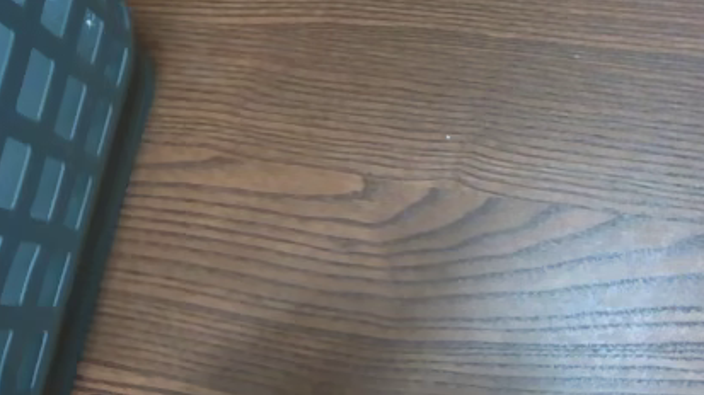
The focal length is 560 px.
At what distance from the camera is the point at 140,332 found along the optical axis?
0.30 m

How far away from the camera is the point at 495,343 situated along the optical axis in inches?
10.26

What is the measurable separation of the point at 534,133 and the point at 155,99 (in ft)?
0.70

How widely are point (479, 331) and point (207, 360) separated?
14.0cm

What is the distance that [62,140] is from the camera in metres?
0.24

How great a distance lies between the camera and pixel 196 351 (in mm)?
290

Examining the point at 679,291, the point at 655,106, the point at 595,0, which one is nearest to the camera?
the point at 679,291

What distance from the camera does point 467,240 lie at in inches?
10.85

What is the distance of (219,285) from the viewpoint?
296mm

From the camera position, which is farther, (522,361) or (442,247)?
(442,247)

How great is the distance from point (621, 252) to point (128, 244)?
258 mm

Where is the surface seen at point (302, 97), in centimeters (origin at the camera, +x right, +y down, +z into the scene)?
(-2.6, -5.5, 31.4)

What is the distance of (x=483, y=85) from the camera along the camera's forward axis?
0.966 ft

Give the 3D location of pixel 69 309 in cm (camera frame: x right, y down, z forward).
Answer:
(-13.5, 5.4, 27.6)

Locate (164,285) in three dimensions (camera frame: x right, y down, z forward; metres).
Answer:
(-0.099, 0.047, 0.302)

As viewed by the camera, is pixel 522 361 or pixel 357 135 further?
pixel 357 135

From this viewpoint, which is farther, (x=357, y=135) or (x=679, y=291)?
(x=357, y=135)

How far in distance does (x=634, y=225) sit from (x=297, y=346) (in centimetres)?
17.9

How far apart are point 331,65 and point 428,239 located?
112 mm

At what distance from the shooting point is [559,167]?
0.904 feet

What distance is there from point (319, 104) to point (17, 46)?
14.1 cm

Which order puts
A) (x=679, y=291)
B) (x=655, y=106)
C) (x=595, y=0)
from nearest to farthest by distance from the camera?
1. (x=679, y=291)
2. (x=655, y=106)
3. (x=595, y=0)

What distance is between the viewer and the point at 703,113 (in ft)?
0.88
